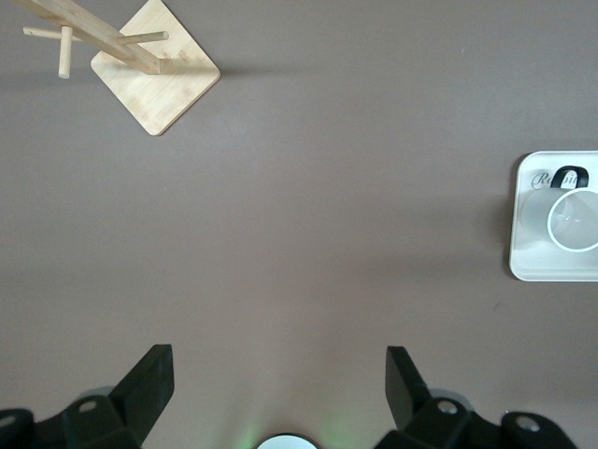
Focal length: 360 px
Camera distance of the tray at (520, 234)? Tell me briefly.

Somewhere near 24.3 inches.

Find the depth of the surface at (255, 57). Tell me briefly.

Depth: 23.4 inches.

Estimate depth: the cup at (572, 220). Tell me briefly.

Close to 24.1 inches.

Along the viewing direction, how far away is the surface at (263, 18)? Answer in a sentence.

The surface at (263, 18) sits about 23.0 inches away.

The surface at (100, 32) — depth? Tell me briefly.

Approximately 16.8 inches.

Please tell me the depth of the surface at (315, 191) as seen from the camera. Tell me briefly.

Estimated at 24.7 inches.

